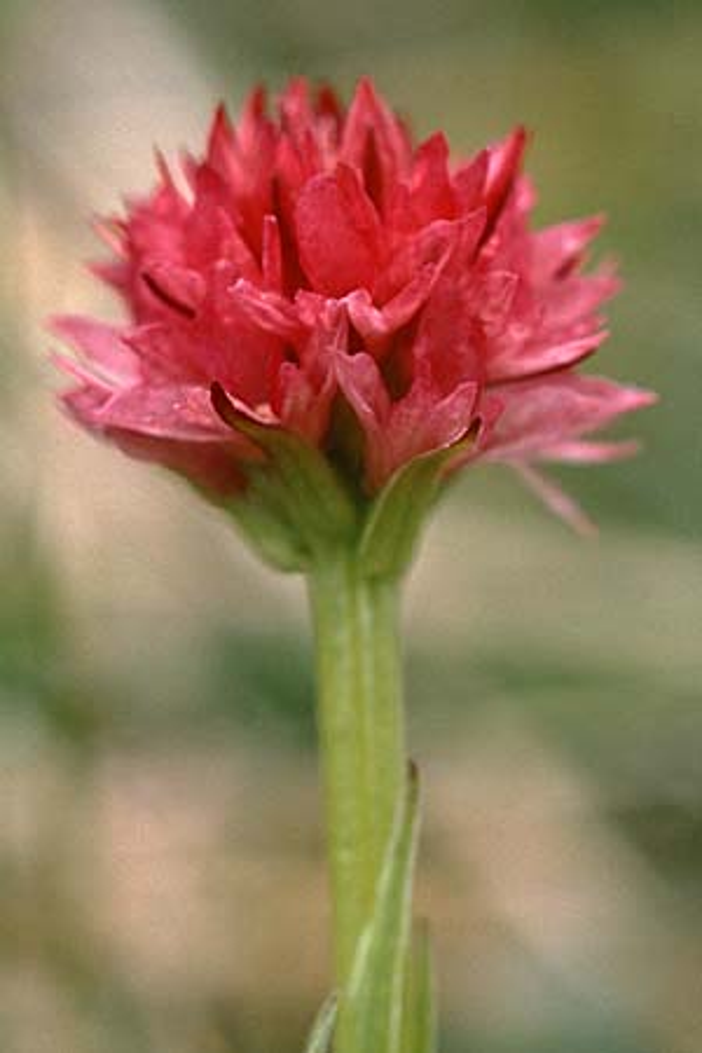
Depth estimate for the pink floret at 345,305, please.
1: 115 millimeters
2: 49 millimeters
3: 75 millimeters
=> 1
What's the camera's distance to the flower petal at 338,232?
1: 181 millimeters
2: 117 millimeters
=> 2
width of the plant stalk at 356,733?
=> 3 millimeters.
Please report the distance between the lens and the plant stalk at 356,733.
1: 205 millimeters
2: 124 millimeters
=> 2
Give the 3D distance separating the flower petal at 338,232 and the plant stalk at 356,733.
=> 21 millimeters.
